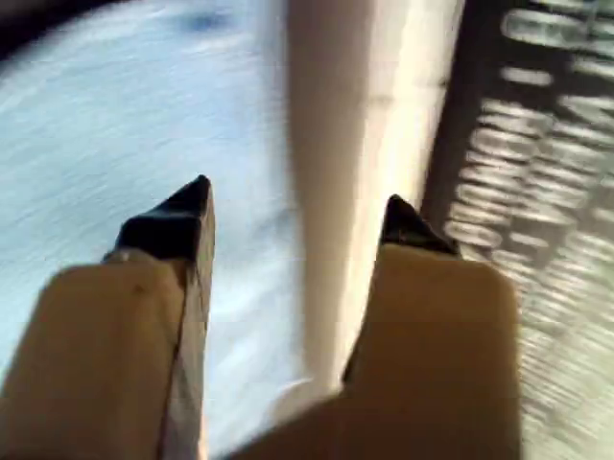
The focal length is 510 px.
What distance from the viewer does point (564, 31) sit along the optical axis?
286mm

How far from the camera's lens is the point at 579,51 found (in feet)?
0.951

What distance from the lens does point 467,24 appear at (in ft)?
1.002
